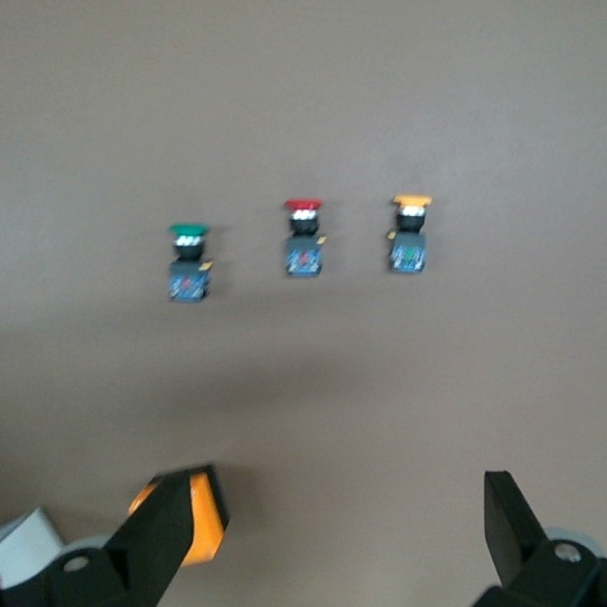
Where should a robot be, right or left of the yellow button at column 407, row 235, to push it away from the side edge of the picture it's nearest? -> right
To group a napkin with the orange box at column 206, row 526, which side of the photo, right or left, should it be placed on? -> left
